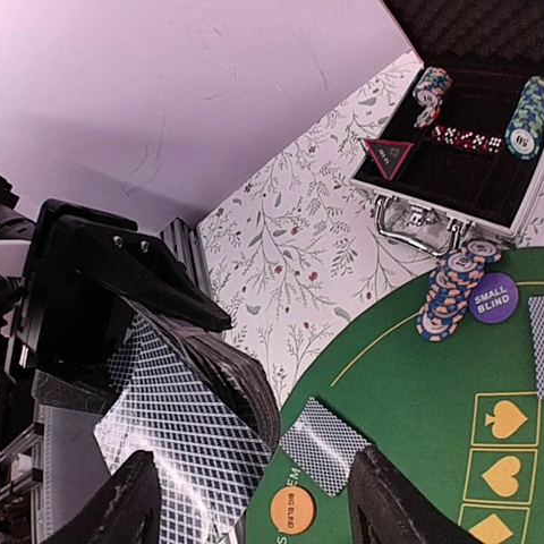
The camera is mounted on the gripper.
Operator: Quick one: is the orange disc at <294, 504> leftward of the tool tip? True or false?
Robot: False
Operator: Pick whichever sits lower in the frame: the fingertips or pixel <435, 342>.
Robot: The fingertips are lower in the frame.
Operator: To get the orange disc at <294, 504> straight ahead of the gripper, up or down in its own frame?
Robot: To aim directly at the orange disc at <294, 504>, the end effector must shift, in its own frame, down.
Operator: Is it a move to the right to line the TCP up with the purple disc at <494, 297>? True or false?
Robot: True
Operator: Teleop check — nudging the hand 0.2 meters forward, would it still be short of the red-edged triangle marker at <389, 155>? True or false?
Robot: True
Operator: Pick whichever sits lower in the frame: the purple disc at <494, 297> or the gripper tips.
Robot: The gripper tips are lower in the frame.
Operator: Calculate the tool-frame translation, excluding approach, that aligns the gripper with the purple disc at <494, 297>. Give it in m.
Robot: It's 0.211 meters to the right and 0.056 meters down in the gripper's frame.
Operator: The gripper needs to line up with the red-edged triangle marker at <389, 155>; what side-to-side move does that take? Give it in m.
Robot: Probably 0.163 meters to the right.
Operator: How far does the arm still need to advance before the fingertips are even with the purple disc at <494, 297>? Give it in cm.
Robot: About 18.6 centimeters.
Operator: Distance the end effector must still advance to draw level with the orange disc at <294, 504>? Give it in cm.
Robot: Still 13.1 centimeters.
